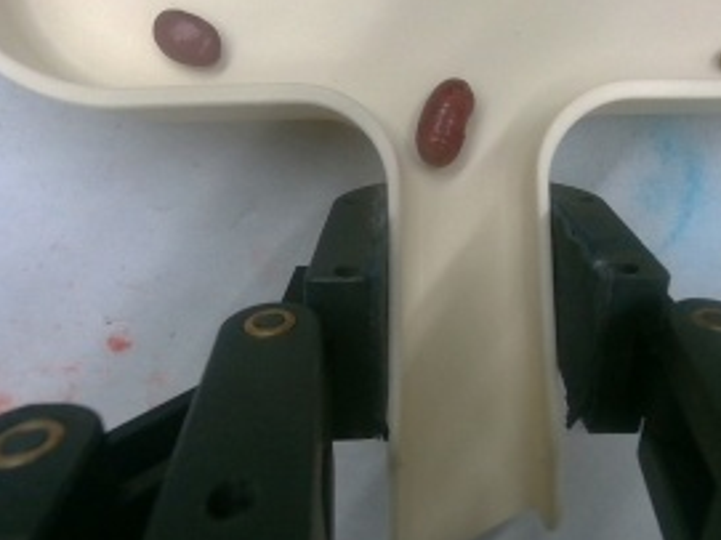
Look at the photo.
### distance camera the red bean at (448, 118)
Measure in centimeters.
9.5 cm

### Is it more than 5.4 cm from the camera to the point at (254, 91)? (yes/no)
Yes

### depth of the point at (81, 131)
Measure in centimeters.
12.2 cm

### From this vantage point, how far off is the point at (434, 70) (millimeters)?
102 mm

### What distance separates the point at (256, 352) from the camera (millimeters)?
63 mm

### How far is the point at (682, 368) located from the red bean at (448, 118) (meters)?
0.055 m

